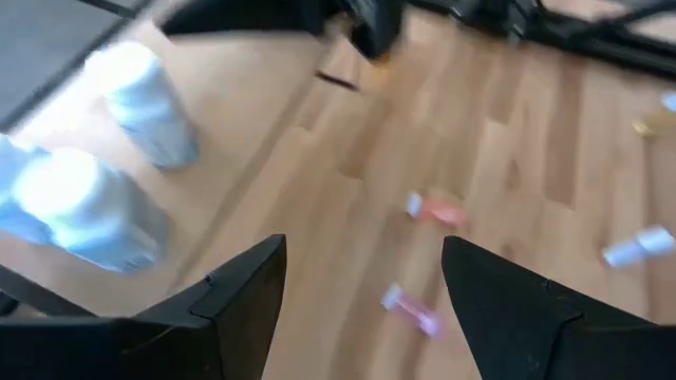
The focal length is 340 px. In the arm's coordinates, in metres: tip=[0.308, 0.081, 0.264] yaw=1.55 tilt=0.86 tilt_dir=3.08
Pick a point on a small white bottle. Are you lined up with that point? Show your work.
Small white bottle: pixel (104, 220)
Spot straight below the gripper: (341, 344)
Offset right in the image ≈ -0.135 m
Offset up in the image ≈ 0.040 m
Image right, in the arm's axes = (cos(yaw), sin(yaw)) = (cos(1.55), sin(1.55)) = (0.021, 1.000)
Image up, in the arm's axes = (-sin(yaw), cos(yaw)) = (-1.000, 0.021)
Move = offset right · image right + offset up · image up = -0.135 · (0.021, 1.000) + 0.040 · (-1.000, 0.021) = (-0.043, -0.134) m
Goal = tip + move = (0.308, 0.081) + (-0.043, -0.134) = (0.265, -0.053) m
Length of the move = √((-0.043)² + (-0.134)²) = 0.141 m
Lined up (within 0.02 m)? 0.141 ≥ 0.02, so no
